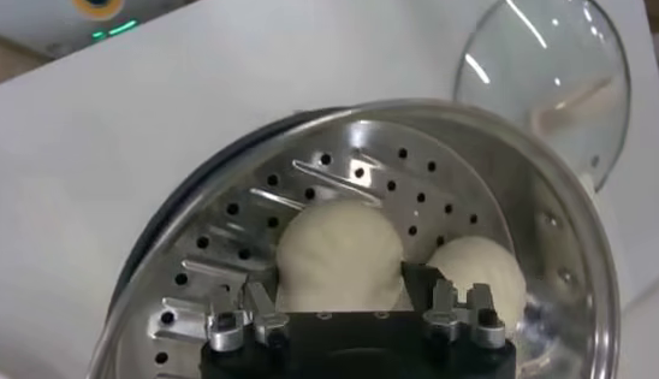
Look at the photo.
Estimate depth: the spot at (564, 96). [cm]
50 cm
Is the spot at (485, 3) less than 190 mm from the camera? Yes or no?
no
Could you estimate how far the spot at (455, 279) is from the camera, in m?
0.26 m
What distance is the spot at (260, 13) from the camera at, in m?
0.37 m
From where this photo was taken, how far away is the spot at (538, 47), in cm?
48 cm
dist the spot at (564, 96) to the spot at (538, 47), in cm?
7 cm
